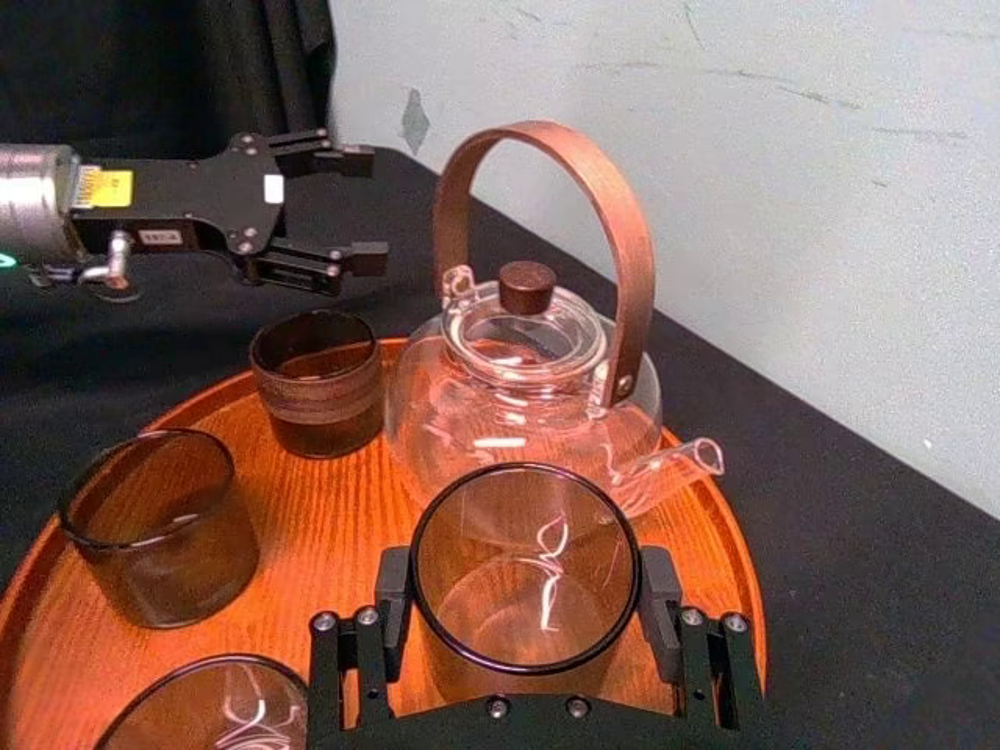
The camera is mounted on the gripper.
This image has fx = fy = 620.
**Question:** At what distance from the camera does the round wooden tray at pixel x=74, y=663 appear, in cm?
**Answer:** 25.2 cm

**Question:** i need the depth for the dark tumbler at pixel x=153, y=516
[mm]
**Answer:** 298 mm

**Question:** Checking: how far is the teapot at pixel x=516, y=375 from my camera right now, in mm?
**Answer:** 272 mm

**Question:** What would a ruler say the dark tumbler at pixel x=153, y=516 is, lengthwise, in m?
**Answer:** 0.085 m

